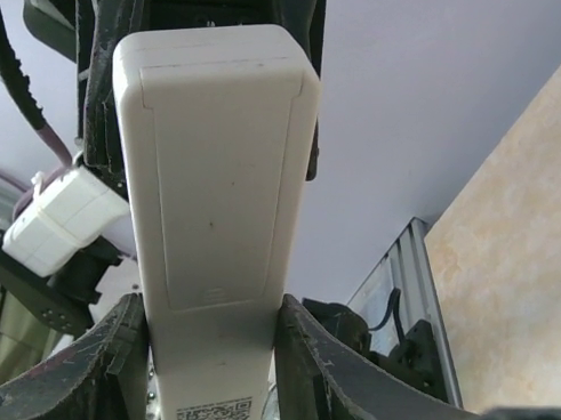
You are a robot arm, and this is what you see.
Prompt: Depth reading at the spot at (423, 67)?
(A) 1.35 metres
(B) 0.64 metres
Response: (B) 0.64 metres

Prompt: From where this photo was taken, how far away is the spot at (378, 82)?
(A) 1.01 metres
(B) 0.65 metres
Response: (B) 0.65 metres

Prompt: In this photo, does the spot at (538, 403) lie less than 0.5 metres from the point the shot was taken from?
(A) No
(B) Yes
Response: (B) Yes

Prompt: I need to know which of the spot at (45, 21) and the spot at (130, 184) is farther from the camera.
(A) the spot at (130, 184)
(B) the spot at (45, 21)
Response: (B) the spot at (45, 21)

